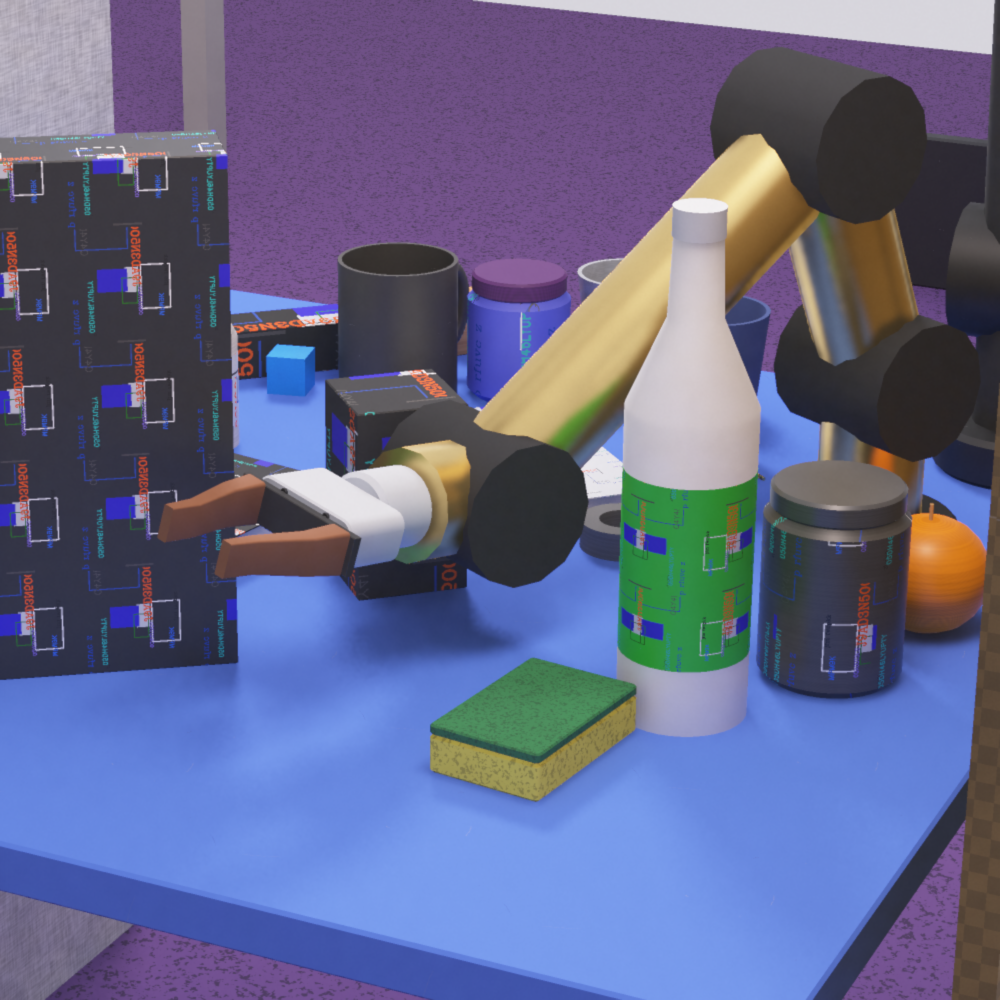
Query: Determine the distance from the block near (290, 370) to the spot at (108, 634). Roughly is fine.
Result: About 0.5 m.
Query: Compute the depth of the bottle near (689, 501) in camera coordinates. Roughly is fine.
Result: 1.6 m.
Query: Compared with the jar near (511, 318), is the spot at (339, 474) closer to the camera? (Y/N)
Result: Y
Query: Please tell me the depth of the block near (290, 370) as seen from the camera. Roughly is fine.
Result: 2.2 m or so.
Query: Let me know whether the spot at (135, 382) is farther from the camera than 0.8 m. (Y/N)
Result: Y
